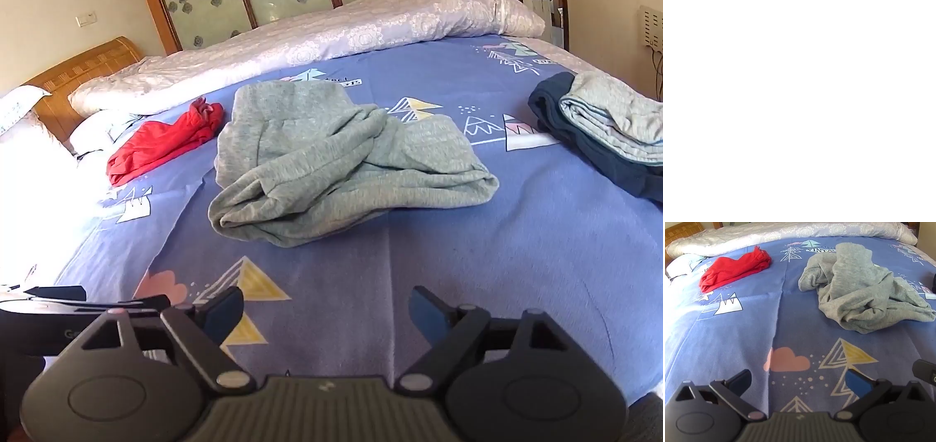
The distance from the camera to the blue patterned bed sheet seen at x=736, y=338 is 0.268 metres.
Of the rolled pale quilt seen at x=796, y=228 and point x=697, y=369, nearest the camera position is point x=697, y=369.
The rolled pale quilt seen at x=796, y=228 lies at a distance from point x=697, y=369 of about 0.830 metres.
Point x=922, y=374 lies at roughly 0.108 metres from the camera.
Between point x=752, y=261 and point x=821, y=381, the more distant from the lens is point x=752, y=261.
